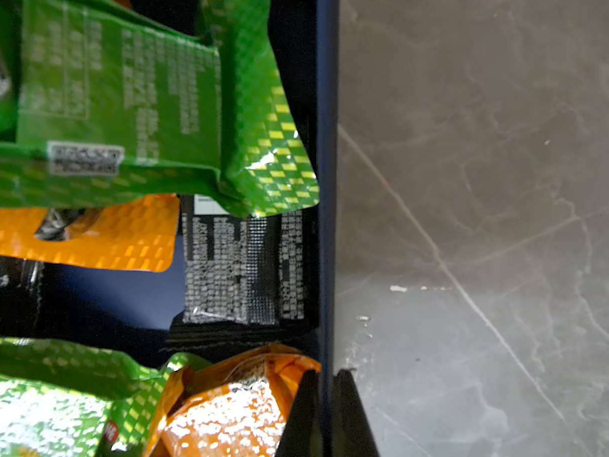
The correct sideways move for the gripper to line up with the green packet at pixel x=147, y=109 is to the left.
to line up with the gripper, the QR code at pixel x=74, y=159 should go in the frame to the right.
